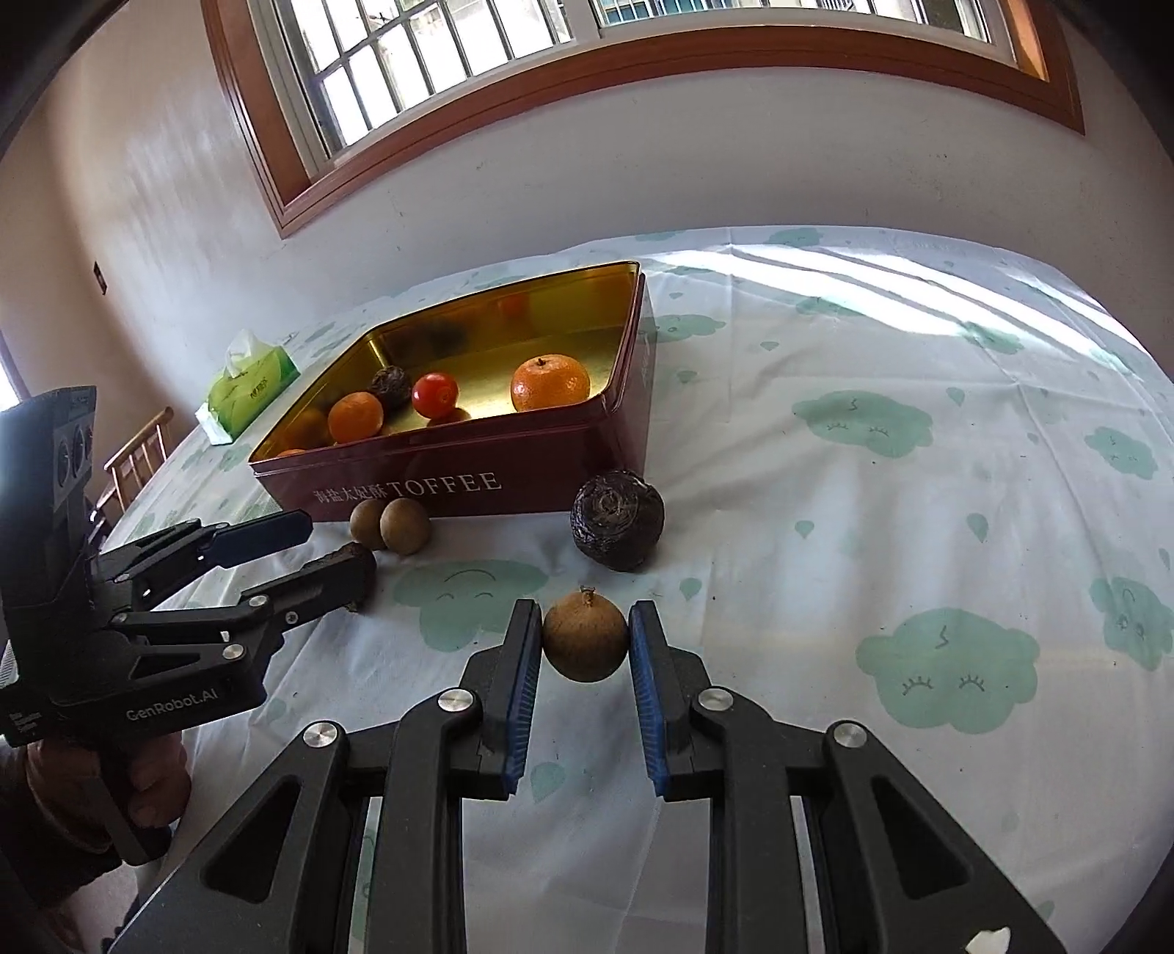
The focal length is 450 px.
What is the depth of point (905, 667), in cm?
10.6
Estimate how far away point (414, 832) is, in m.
0.046
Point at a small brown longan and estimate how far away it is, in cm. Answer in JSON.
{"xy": [585, 637], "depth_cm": 11.0}
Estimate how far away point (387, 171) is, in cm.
58.7
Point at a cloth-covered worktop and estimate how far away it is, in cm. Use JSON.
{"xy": [916, 514], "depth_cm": 14.1}
